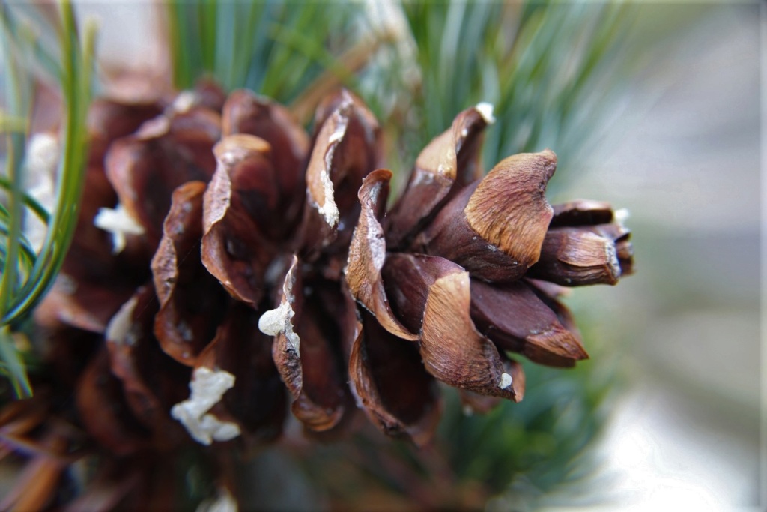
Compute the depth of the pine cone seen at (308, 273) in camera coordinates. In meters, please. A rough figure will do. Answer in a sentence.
From the look of it, the pine cone seen at (308, 273) is 0.08 m from the camera.
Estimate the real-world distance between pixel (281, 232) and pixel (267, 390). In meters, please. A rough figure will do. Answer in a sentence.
The distance of pixel (281, 232) from pixel (267, 390) is about 0.02 m.
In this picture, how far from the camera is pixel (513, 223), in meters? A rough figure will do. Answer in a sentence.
Pixel (513, 223) lies at roughly 0.06 m from the camera.
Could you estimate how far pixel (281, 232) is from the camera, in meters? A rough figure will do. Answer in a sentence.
From the look of it, pixel (281, 232) is 0.08 m from the camera.
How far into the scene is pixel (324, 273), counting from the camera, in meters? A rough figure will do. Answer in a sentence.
The distance from the camera to pixel (324, 273) is 0.08 m.
